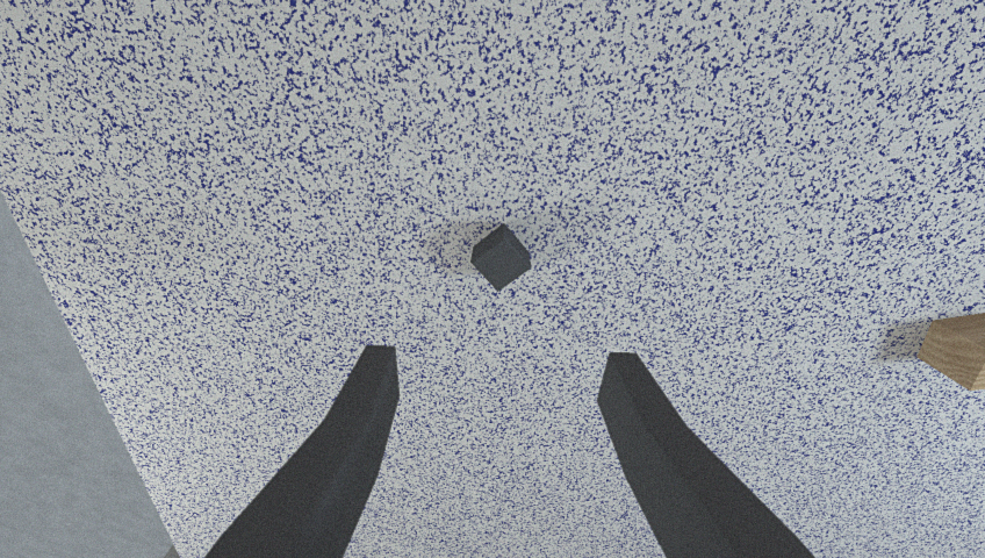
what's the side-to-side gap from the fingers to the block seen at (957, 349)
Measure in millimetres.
It's 321mm to the right.
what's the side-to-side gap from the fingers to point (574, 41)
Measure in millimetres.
It's 43mm to the right.
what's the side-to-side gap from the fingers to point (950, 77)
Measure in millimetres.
It's 243mm to the right.
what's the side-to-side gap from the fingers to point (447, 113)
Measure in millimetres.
It's 25mm to the left.
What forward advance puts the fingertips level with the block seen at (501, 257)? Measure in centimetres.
Looks like 10.4cm.
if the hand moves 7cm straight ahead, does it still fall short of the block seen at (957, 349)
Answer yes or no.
Yes.
